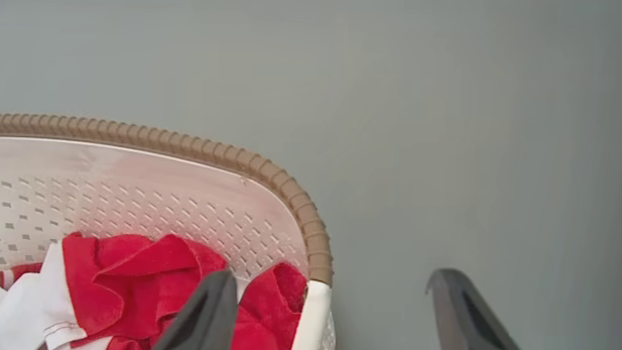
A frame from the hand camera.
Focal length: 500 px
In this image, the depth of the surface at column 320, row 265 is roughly 18.4 cm.
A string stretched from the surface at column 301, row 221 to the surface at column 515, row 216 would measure 19.0 cm.
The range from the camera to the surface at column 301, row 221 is 20.3 cm.
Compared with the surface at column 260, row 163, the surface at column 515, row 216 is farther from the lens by 10.4 cm.
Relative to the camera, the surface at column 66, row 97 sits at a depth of 48.8 cm.
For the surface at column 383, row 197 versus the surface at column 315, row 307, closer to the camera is the surface at column 315, row 307.
